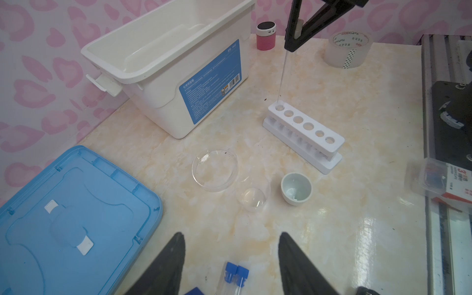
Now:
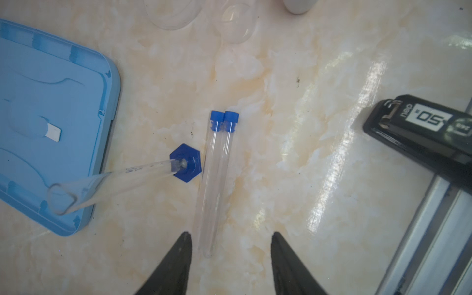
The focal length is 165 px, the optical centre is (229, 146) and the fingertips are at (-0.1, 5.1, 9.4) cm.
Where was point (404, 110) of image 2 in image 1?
out of view
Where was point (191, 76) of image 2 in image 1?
[215, 226]
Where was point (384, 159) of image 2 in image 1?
out of view
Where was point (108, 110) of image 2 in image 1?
[145, 239]
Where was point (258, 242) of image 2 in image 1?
out of view
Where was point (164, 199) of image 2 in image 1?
out of view
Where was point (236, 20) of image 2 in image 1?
[253, 197]
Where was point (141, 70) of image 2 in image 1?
[180, 212]
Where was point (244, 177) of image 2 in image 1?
out of view
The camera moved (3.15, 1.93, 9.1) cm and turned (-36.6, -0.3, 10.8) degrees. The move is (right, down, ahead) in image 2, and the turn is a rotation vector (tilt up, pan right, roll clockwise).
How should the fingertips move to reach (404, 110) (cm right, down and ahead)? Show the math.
Same point in image 1: out of view, so can't triangulate
Depth: about 12.4 cm
Right of the camera = (x - centre x) * depth / focal length = (404 - 229) * 12.4 / 165 = 13.2 cm
Down from the camera = (y - centre y) * depth / focal length = (110 - 146) * 12.4 / 165 = -2.7 cm
From the fingertips = (right, down, depth) - fingertips = (13.2, -2.7, 12.4) - (-0.1, 5.1, 9.4) = (13.3, -7.8, 3.0) cm
Between the fingers? no
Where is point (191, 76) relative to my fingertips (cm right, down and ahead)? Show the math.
Same point in image 1: (215, 226)
Lens distortion: small, but non-square pixels can throw off triangulation
Depth: about 19.8 cm
Right of the camera: about -4.6 cm
Down from the camera: about -7.9 cm
From the fingertips = (right, down, depth) - fingertips = (-4.6, -7.9, 19.8) - (-0.1, 5.1, 9.4) = (-4.5, -13.0, 10.4) cm
Between the fingers? no
